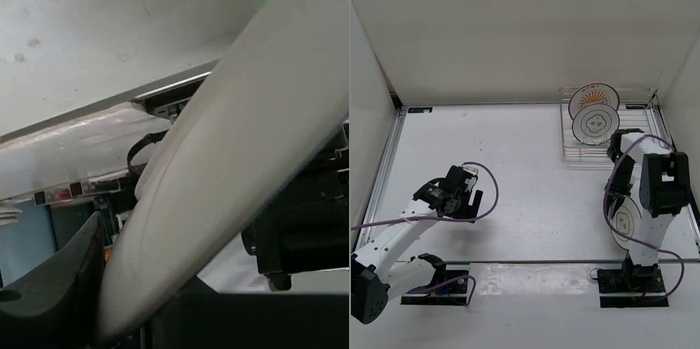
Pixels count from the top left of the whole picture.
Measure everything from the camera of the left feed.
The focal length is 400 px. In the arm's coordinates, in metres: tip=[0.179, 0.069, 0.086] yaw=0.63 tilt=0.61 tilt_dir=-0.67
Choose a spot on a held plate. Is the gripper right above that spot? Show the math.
Held plate: at (260, 103)
Spot straight below the gripper: (85, 18)
Error right in the image: about 0.032 m
Error up in the image: about 0.081 m (as if seen from straight overhead; perspective puts the point's pixel below the landing spot)
Image right, in the arm's axes = (cos(yaw), sin(yaw)) = (cos(0.63), sin(0.63)) = (0.808, 0.589)
Image up, in the arm's axes = (-sin(yaw), cos(yaw)) = (-0.589, 0.808)
Move = error right * image right + error up * image up = 0.032 * (0.808, 0.589) + 0.081 * (-0.589, 0.808) = (-0.022, 0.084) m
New position = tip + move = (0.179, 0.069) + (-0.022, 0.084) = (0.157, 0.153) m
Distance to move = sqrt((-0.022)^2 + 0.084^2) = 0.087 m
Lined up (within 0.02 m)? 0.087 >= 0.02, so no
